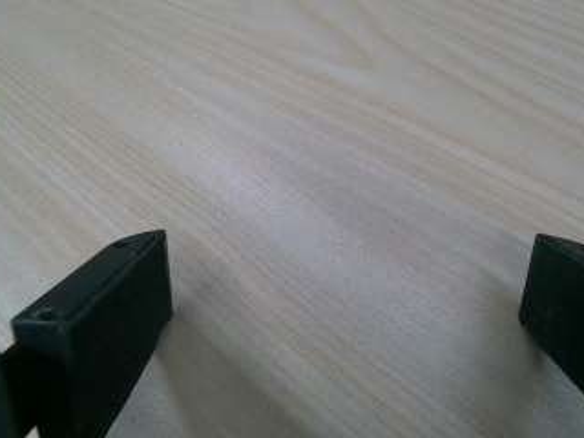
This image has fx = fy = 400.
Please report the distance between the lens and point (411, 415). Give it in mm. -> about 89 mm
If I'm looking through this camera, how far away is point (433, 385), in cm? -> about 9.1 cm
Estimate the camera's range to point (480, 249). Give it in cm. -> about 10.7 cm
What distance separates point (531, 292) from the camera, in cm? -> about 8.3 cm
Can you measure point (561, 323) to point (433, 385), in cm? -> about 3.2 cm
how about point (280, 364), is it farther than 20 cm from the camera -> no
